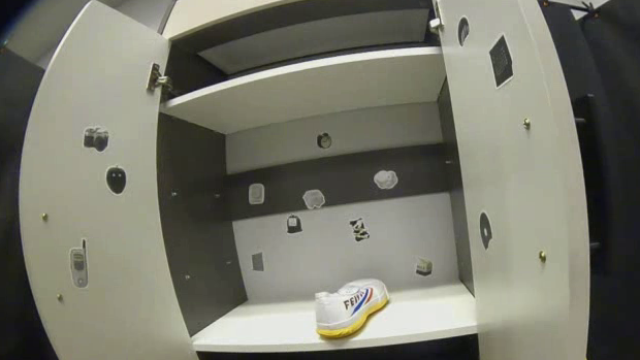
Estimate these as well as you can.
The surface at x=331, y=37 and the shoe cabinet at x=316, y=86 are 19.1 cm apart.
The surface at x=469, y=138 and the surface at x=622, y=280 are 85.4 cm apart.
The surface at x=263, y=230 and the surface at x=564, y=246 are 67.3 cm apart.
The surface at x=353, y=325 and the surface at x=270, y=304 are 30.8 cm apart.
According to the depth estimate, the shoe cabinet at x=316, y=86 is 57.8 cm from the camera.
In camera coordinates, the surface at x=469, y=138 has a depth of 34.8 cm.
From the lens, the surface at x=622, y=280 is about 62.2 cm away.
